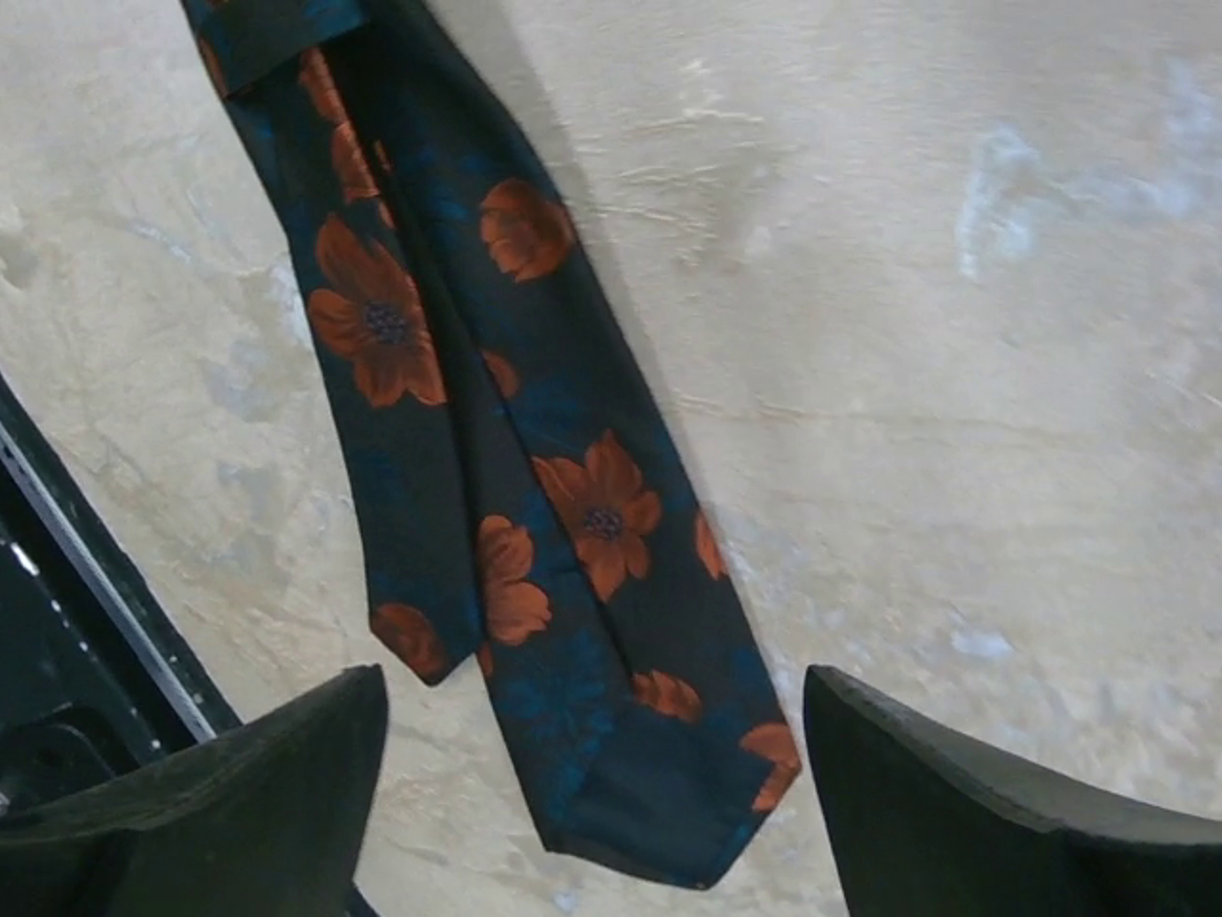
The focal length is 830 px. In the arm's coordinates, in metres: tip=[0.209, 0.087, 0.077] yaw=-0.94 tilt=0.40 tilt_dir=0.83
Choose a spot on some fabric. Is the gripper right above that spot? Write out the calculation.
Fabric: pixel (539, 543)
Going straight down, the gripper lands at: (616, 517)
Offset right in the image ≈ -0.020 m
Offset up in the image ≈ -0.007 m
Image right, in the arm's axes = (cos(yaw), sin(yaw)) = (cos(-0.94), sin(-0.94)) = (0.590, -0.808)
Image up, in the arm's axes = (-sin(yaw), cos(yaw)) = (0.808, 0.590)
Move = offset right * image right + offset up * image up = -0.020 * (0.590, -0.808) + (-0.007) * (0.808, 0.590) = (-0.017, 0.012) m
New position = tip + move = (0.209, 0.087) + (-0.017, 0.012) = (0.192, 0.099) m
Distance to move = sqrt((-0.017)^2 + 0.012^2) = 0.021 m
Lined up (within 0.02 m)? 0.021 >= 0.02, so no
